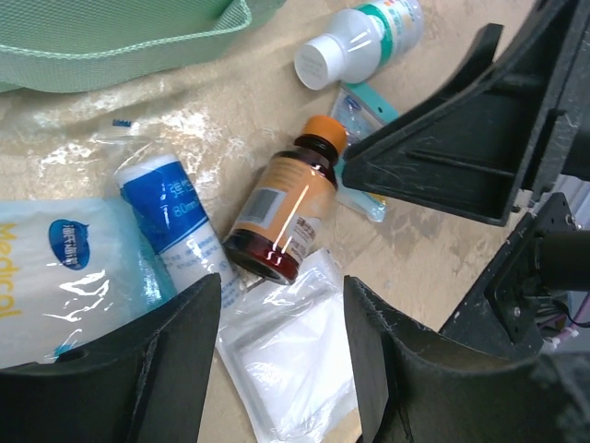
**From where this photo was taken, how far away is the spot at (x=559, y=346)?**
The spot at (x=559, y=346) sits about 0.409 m away.

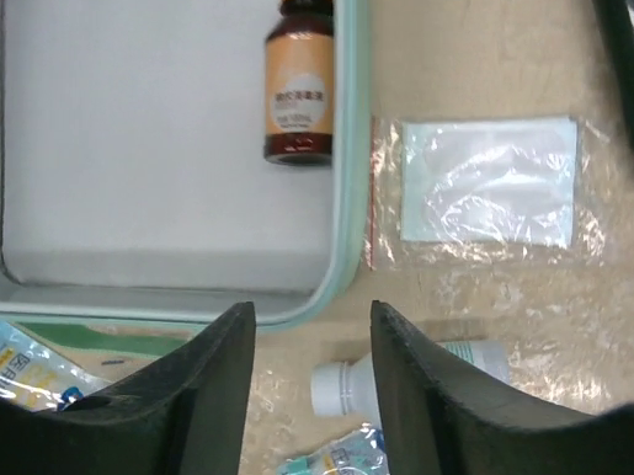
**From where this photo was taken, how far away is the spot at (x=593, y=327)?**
The spot at (x=593, y=327) sits about 0.260 m away.

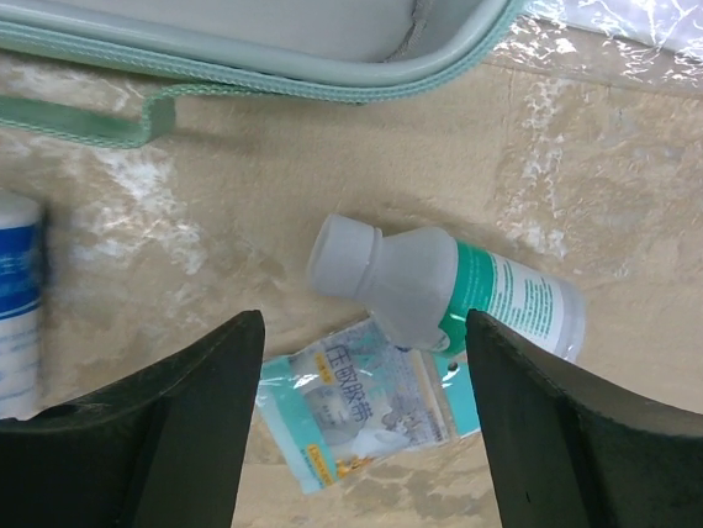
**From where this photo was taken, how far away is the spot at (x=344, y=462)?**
The spot at (x=344, y=462) sits about 0.217 m away.

